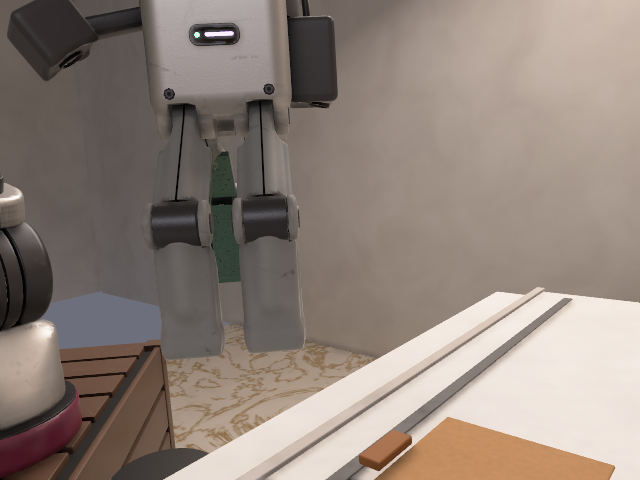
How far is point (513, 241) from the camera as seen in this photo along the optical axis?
2450 mm

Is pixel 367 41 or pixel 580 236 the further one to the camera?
pixel 367 41

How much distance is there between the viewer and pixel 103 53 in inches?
176.15

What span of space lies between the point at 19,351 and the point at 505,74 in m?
2.28

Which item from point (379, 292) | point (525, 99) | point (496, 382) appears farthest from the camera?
point (379, 292)

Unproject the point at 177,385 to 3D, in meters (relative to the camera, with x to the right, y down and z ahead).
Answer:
(-0.764, 0.780, 2.861)

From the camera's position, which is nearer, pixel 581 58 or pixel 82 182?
pixel 581 58

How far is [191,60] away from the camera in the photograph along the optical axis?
7.98 inches

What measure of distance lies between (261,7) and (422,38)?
2598mm

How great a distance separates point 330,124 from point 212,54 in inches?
113.85

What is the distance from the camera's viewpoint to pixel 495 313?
918mm

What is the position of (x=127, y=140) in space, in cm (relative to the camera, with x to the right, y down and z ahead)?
(-160.1, -82.8, 444.0)

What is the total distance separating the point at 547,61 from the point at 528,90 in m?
0.13

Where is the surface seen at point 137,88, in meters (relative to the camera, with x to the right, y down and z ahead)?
(-1.446, -1.200, 4.228)

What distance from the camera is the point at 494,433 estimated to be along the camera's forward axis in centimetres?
46.1

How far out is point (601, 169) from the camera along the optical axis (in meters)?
2.17

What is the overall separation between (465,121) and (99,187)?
358.1 cm

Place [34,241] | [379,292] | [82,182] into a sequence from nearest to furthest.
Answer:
[34,241] → [379,292] → [82,182]

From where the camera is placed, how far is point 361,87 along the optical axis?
285.9 cm

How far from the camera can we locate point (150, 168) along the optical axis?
428.3cm

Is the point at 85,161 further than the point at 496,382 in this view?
Yes

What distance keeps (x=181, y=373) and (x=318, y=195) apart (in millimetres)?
1290

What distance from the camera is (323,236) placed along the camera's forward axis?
10.490 feet
